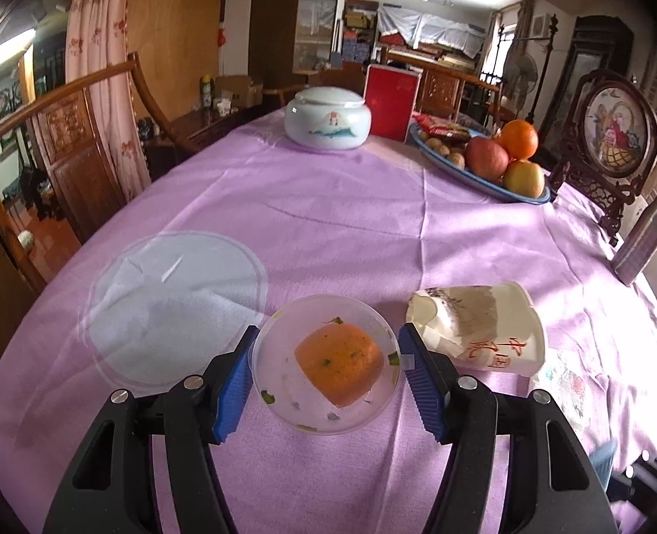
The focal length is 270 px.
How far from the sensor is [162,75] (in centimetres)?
123.8

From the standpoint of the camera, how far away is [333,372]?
9.3cm

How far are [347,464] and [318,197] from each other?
0.249m

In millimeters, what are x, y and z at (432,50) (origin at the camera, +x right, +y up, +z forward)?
(1788, 3731, 3249)

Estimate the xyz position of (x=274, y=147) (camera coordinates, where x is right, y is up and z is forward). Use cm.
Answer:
(-8.0, 17.6, 36.6)

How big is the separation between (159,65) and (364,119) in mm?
1834

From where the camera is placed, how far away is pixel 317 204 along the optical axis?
0.276 meters

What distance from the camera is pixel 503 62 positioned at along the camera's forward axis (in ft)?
6.267

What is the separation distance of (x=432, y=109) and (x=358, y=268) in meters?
1.054

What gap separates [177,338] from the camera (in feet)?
0.515

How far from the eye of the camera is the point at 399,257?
0.234 metres

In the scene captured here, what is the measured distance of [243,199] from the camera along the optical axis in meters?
0.269

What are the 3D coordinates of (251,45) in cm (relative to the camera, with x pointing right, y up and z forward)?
(-65.2, 183.6, 160.3)

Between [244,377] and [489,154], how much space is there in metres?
0.455

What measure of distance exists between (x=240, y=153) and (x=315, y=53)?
8.573 ft

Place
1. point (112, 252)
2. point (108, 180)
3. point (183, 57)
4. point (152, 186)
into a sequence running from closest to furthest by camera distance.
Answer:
1. point (112, 252)
2. point (152, 186)
3. point (108, 180)
4. point (183, 57)

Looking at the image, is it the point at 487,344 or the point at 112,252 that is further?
the point at 112,252

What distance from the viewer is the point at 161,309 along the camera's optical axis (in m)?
0.170

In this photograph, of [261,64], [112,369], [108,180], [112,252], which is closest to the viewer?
[112,369]

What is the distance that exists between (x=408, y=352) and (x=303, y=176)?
0.267 m

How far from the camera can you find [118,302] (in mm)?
164

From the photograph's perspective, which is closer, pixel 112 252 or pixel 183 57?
pixel 112 252

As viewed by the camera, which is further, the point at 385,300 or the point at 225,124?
the point at 225,124
